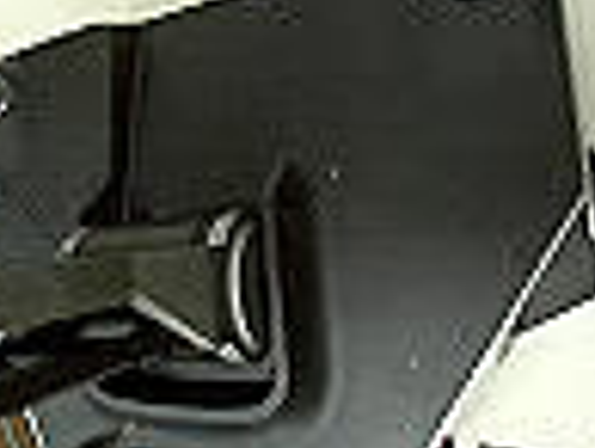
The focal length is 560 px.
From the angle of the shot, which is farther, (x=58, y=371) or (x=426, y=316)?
(x=426, y=316)

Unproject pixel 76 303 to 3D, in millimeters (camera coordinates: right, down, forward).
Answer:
(-120, 43, 289)

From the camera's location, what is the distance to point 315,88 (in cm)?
48.0

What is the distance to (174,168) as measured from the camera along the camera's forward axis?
0.572 m

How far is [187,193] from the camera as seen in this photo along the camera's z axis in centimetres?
55.9

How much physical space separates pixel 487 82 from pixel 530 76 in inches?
1.13

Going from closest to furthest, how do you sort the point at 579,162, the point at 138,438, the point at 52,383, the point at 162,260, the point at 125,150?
the point at 52,383 → the point at 162,260 → the point at 579,162 → the point at 138,438 → the point at 125,150

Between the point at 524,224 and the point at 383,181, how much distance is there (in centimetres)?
10.5

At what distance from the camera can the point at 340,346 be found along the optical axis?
449 mm

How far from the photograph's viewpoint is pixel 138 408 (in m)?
0.487

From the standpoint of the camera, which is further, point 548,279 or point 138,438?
point 138,438

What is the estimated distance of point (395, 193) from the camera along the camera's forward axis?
1.484 feet

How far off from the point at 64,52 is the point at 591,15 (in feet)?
1.949

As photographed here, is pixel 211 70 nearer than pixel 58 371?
No

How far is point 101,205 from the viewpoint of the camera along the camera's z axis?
563 mm

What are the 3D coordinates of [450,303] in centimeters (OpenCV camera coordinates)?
(11.2, 5.9, 43.2)

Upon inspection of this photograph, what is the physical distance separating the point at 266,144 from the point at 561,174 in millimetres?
243

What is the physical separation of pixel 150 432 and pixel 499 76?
1.381ft

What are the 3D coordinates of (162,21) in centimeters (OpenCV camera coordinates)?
(-15.3, -23.0, 61.1)

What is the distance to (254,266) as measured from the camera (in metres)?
0.427

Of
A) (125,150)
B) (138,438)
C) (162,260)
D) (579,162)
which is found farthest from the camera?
(125,150)

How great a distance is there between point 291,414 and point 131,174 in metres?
0.302

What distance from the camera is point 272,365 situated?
17.55 inches
